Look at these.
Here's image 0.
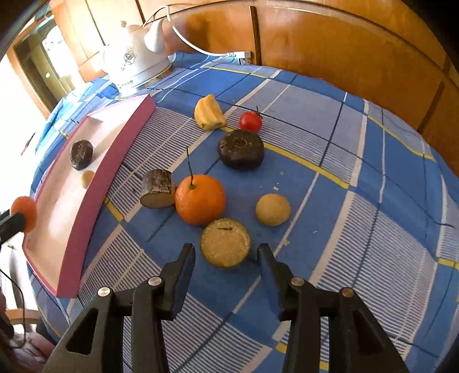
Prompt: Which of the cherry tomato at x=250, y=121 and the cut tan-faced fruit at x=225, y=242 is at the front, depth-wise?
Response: the cut tan-faced fruit

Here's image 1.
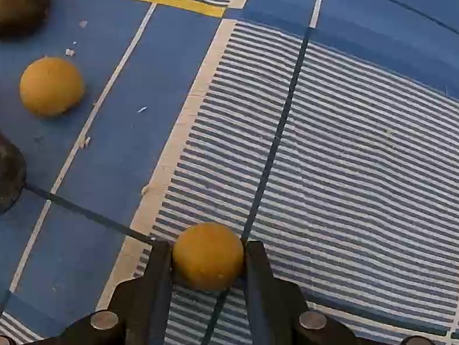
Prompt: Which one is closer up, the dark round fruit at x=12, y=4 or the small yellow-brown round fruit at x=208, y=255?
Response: the small yellow-brown round fruit

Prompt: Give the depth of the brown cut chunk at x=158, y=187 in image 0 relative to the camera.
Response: 13.5cm

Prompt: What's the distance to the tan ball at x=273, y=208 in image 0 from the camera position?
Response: 12.9cm

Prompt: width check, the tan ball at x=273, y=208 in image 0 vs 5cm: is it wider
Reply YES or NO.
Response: NO

